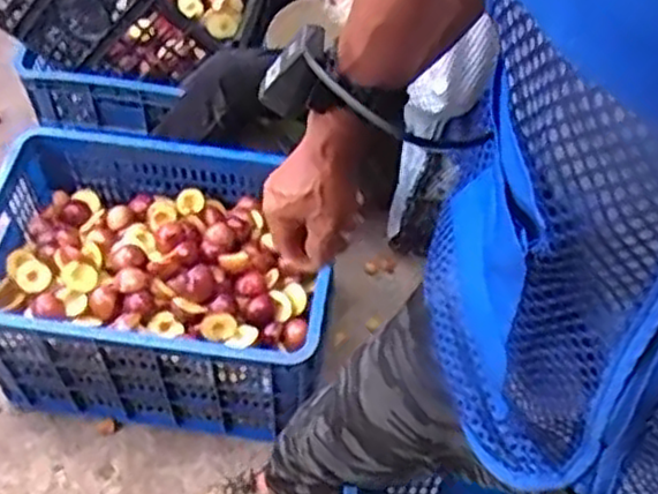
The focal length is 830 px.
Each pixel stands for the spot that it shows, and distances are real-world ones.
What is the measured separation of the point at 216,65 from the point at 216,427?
2.028ft

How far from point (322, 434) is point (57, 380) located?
0.637 metres

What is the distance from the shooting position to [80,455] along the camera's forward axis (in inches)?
54.81

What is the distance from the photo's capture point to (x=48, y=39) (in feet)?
5.097

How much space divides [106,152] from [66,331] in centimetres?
38.5

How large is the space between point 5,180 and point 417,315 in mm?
907

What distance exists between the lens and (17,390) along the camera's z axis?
1395 mm

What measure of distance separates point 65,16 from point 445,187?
30.02 inches

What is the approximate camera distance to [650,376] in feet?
1.107

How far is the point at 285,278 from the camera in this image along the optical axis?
4.405 ft

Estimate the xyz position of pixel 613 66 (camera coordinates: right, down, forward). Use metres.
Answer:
(0.088, -0.056, 0.256)

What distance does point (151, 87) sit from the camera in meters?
1.544

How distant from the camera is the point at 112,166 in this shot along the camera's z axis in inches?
57.25

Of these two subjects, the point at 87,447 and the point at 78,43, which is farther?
the point at 78,43

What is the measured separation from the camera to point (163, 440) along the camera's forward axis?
141.9 cm

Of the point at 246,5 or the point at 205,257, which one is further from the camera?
the point at 246,5

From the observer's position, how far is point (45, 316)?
1.241 metres

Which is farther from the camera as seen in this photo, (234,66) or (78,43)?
(78,43)

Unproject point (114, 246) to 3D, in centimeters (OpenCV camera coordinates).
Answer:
(-35.1, -0.1, 136.2)

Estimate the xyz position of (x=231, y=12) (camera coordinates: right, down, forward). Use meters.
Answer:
(-0.185, -0.442, 1.562)

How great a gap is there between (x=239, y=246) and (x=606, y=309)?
104.9 cm
